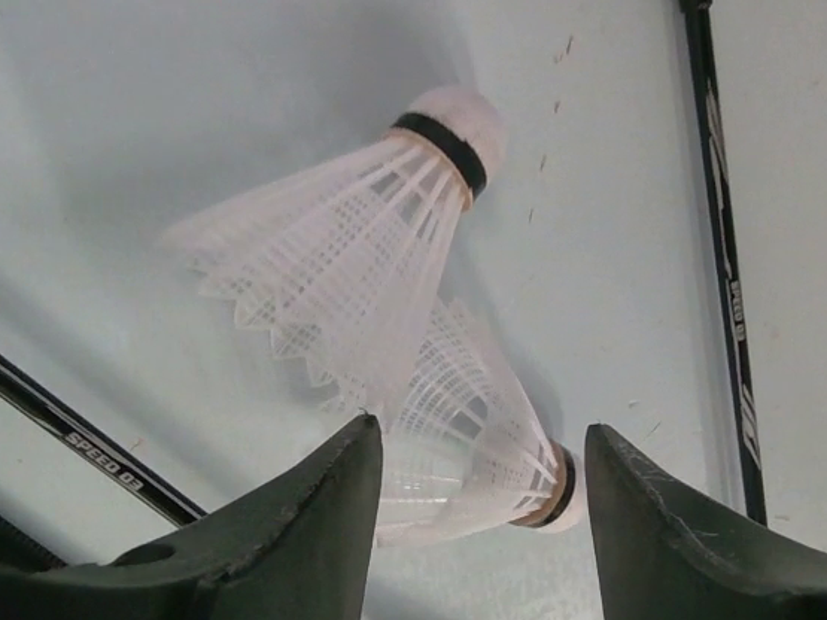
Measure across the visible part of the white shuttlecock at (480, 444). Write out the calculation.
Actual size: about 6.1 cm
Edge pixels: (480, 322), (480, 529)
Size in the image = 529 - 322 = 207 px
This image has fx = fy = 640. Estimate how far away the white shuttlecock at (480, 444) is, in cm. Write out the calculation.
Depth = focal length * actual size / size in the image = 640 * 6.1 / 207 = 18.9 cm
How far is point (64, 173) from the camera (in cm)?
14.3
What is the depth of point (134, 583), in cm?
6.2
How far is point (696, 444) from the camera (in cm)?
22.3
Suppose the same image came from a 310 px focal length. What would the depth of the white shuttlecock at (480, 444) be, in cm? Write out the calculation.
Depth = focal length * actual size / size in the image = 310 * 6.1 / 207 = 9.1 cm
